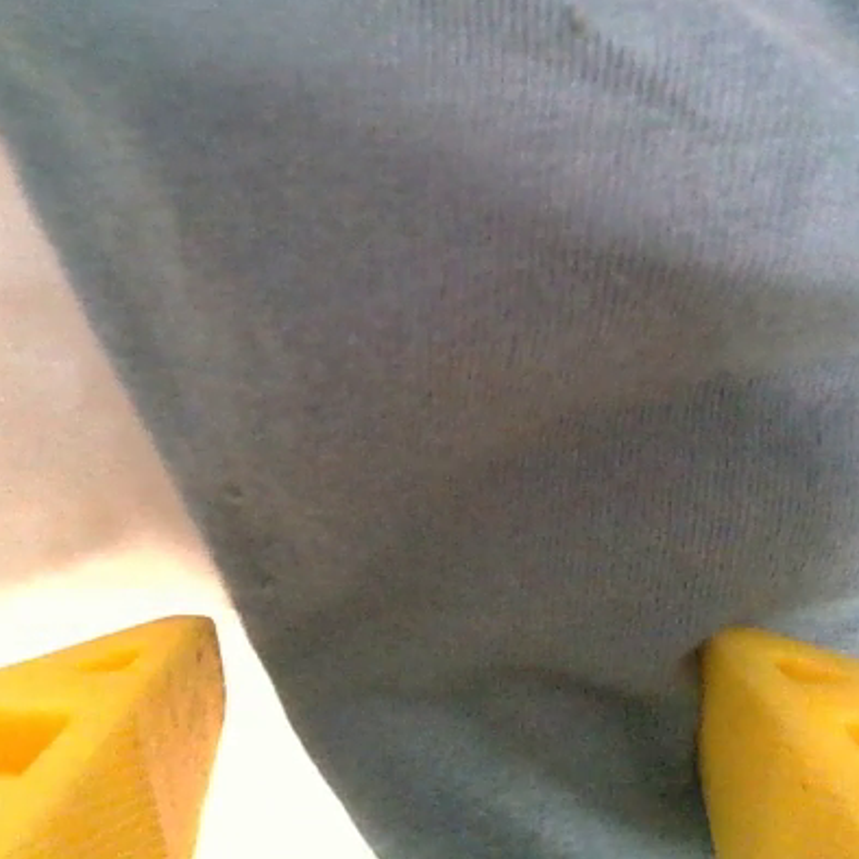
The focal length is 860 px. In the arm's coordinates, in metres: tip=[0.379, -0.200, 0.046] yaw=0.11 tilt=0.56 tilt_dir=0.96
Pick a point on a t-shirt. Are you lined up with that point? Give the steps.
T-shirt: at (609, 236)
Spot straight below the gripper: (437, 643)
Error right in the image ≈ 0.016 m
Error up in the image ≈ 0.047 m
Image right, in the arm's axes = (cos(yaw), sin(yaw)) = (cos(0.11), sin(0.11)) = (0.994, 0.110)
Image up, in the arm's axes = (-sin(yaw), cos(yaw)) = (-0.110, 0.994)
Move = error right × image right + error up × image up = 0.016 × (0.994, 0.110) + 0.047 × (-0.110, 0.994) = (0.011, 0.048) m
New position = tip + move = (0.379, -0.200) + (0.011, 0.048) = (0.390, -0.152) m
Length of the move = √(0.011² + 0.048²) = 0.049 m
Lined up (within 0.02 m)? 0.049 ≥ 0.02, so no
